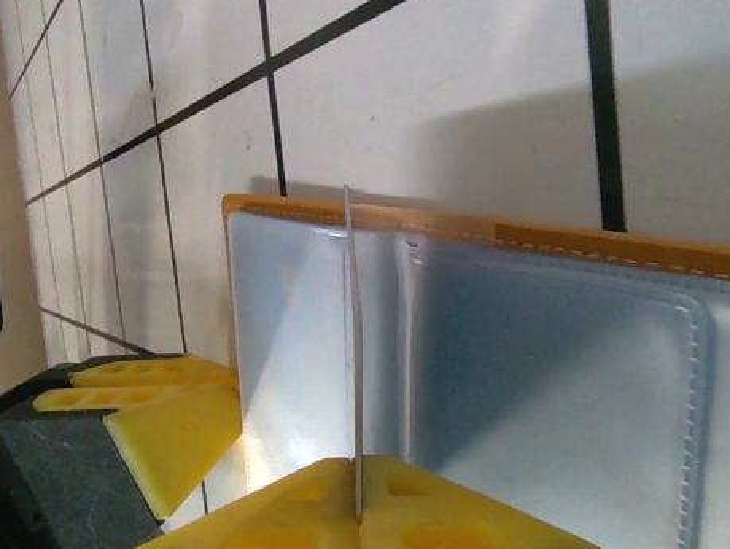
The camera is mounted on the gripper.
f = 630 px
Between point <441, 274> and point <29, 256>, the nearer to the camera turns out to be point <441, 274>.
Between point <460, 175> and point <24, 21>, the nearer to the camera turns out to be point <460, 175>.
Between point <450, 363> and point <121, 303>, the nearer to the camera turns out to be point <450, 363>.
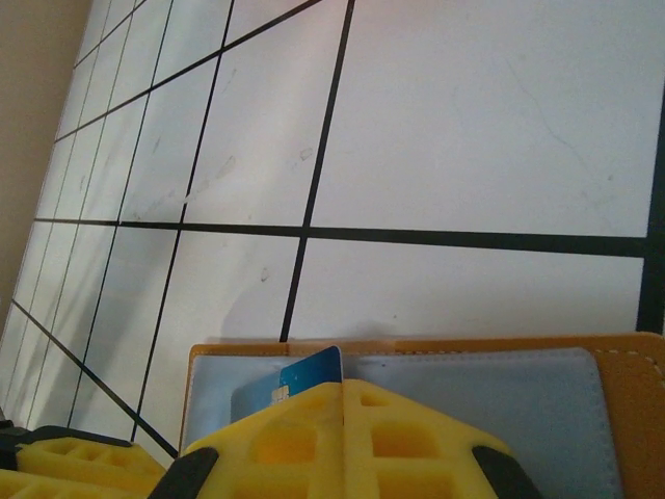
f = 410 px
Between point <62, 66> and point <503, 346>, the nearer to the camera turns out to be point <503, 346>.
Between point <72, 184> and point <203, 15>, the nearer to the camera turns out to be point <203, 15>.
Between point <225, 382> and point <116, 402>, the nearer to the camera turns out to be point <225, 382>.
